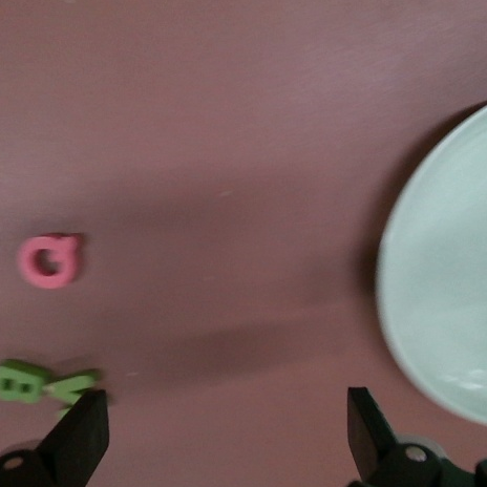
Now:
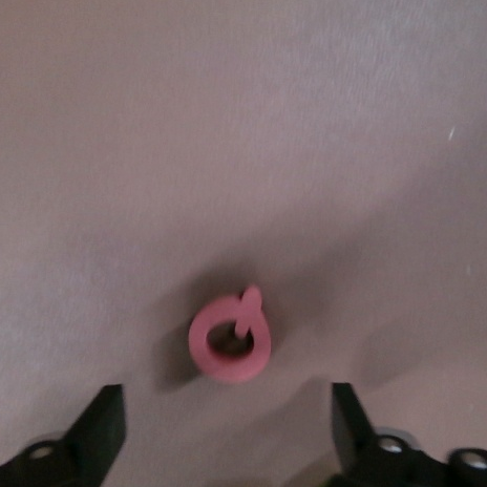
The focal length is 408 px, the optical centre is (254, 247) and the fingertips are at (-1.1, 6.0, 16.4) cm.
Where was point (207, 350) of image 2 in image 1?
[27, 263]
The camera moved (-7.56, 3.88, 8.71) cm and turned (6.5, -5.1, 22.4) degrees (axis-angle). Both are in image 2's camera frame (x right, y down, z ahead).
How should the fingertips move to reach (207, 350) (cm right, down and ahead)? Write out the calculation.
Same point in image 1: (27, 263)
Lens distortion: small
With the camera's turn undone = (27, 263) rotated by (-6.5, 5.1, -22.4) degrees = (98, 384)
Parallax in x = 98 − 207 = -109 px
Pixels from centre = 98 − 254 = -156 px
Depth = (focal length × move right − pixels from centre × move ahead) / parallax = (408 × (-7.56) − (-156) × 8.71) / (-109) = (-3084.48 − (-1358.76)) / (-109) = -1725.72 / (-109) = 15.8 cm
Right of the camera = (x − centre x) × depth / focal length = (207 − 254) × 15.8 / 408 = -1.8 cm
Down from the camera = (y − centre y) × depth / focal length = (350 − 247) × 15.8 / 408 = 4.0 cm
From the fingertips = (right, down, depth) − fingertips = (-1.8, 4.0, 15.8) − (-1.1, 6.0, 16.4) = (-0.7, -2.0, -0.6) cm
If I closed now, would that point be between the fingertips? no
